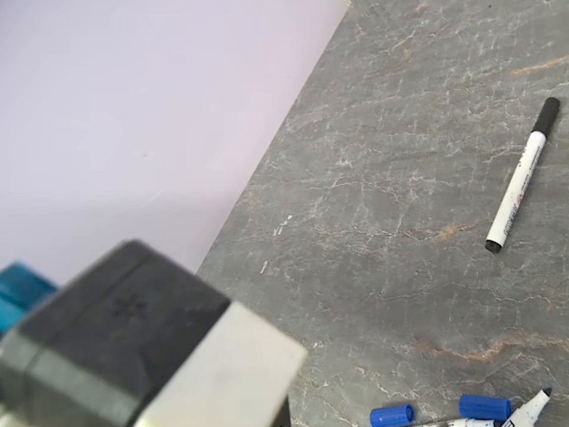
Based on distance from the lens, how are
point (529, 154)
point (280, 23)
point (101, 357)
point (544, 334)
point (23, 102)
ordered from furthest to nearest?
point (280, 23) → point (23, 102) → point (529, 154) → point (544, 334) → point (101, 357)

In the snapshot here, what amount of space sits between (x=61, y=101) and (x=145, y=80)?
10.2cm

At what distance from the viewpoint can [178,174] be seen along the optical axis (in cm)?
69.2

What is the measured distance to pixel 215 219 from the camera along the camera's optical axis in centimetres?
72.0

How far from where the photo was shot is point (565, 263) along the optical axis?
0.245 m

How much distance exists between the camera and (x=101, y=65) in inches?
25.28

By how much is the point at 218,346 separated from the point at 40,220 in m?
0.623

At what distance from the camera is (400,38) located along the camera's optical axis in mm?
553

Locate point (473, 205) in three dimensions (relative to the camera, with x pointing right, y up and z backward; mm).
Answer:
(167, 8, -331)

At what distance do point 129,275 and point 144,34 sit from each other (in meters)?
0.630

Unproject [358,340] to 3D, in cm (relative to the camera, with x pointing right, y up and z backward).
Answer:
(7.0, -11.1, -36.6)

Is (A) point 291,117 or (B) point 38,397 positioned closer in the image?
(B) point 38,397

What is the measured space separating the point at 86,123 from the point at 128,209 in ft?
0.379

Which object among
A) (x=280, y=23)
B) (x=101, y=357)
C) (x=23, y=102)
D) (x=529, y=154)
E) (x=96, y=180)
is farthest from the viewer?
(x=280, y=23)

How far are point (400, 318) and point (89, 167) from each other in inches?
19.21

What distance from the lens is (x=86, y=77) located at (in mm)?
637

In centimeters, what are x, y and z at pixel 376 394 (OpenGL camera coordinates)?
(7.7, -14.3, -32.5)

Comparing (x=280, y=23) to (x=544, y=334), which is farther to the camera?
(x=280, y=23)

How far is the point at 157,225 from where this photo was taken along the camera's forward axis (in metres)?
0.691

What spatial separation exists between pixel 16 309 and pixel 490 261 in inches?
11.44

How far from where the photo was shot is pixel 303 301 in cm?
45.4

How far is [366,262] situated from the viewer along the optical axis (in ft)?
1.327

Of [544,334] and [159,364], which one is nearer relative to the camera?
[159,364]
